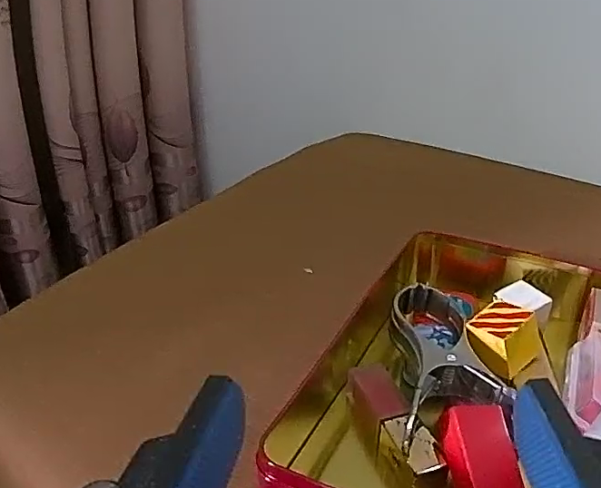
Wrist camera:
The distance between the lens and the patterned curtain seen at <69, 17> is 26.6 inches.
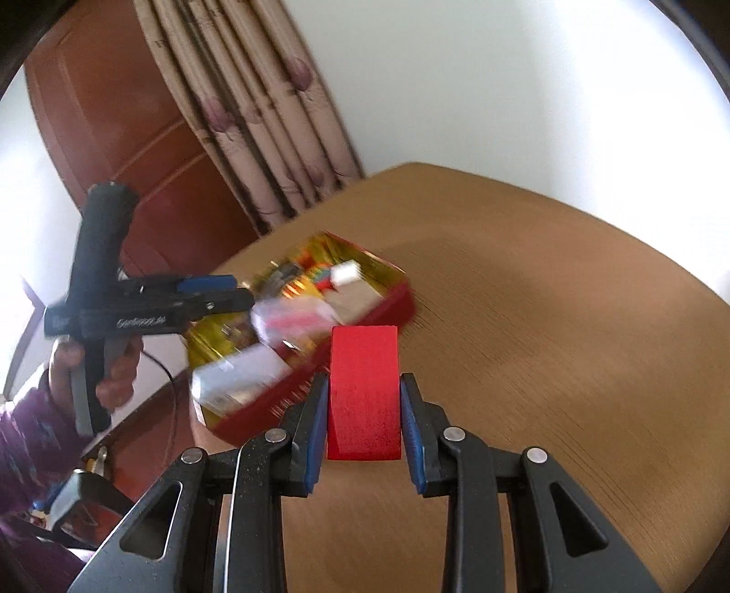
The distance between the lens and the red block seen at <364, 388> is 4.3 inches.
